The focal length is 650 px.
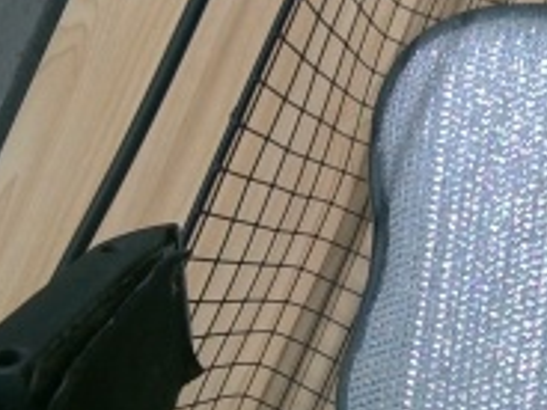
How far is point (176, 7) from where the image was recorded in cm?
30.8

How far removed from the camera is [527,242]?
0.188 metres

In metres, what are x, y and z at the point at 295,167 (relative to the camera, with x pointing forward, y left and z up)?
(0.261, -0.010, 0.015)

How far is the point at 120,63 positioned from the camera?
0.322 m

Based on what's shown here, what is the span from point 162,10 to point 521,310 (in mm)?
216

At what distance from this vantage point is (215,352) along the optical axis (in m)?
0.268

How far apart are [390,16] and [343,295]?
4.31 inches

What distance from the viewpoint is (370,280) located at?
220 millimetres

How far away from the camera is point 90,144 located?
1.072ft

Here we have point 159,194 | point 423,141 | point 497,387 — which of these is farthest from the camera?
point 159,194

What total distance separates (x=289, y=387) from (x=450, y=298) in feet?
0.268

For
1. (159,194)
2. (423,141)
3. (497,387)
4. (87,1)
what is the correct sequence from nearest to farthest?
1. (497,387)
2. (423,141)
3. (159,194)
4. (87,1)

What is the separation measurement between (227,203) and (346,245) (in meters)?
0.058

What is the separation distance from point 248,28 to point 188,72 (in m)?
0.034

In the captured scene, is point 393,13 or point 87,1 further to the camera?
point 87,1

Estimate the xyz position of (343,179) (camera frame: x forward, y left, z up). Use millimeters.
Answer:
(250, -28, 10)

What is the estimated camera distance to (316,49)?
263 millimetres

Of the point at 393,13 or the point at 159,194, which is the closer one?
the point at 393,13

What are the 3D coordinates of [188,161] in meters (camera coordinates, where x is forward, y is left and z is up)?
(0.292, 0.035, 0.019)

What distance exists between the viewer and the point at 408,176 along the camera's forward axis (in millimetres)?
212

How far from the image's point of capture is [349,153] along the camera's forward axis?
25.1cm

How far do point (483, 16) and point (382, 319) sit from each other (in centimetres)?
10.5

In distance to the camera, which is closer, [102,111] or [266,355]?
[266,355]
